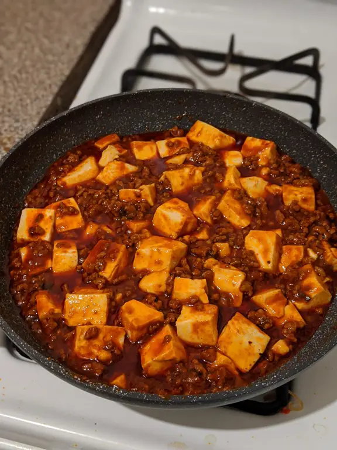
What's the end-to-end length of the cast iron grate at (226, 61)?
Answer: about 20.0 cm
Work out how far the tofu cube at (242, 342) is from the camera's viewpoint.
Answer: about 52.4 cm
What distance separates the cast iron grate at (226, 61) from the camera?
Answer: about 73.2 cm
